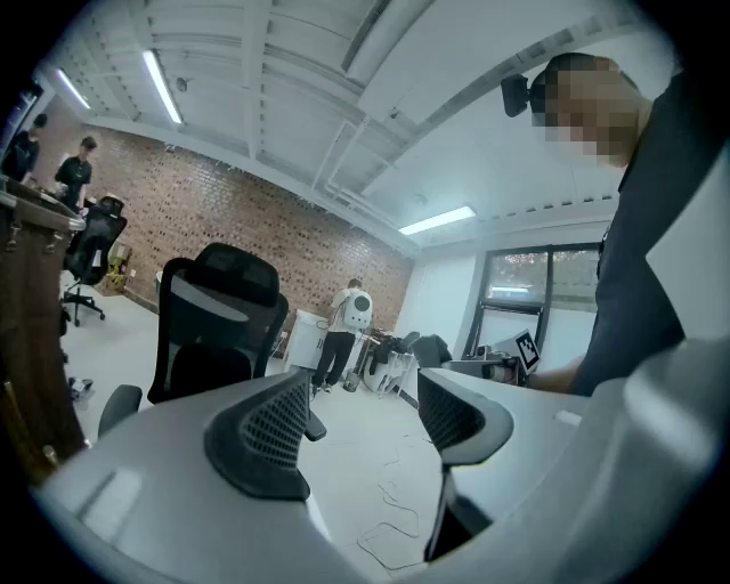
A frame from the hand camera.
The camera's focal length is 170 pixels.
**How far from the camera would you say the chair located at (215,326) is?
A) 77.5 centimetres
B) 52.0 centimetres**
B

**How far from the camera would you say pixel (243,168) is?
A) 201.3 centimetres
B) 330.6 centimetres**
A

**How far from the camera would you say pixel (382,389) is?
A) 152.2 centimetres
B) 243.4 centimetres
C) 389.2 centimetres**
B

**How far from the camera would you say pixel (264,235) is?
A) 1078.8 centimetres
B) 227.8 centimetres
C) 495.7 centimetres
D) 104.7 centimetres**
B

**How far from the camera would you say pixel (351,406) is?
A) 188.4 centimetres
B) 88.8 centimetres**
A

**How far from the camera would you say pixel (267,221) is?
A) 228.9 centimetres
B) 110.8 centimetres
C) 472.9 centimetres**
A

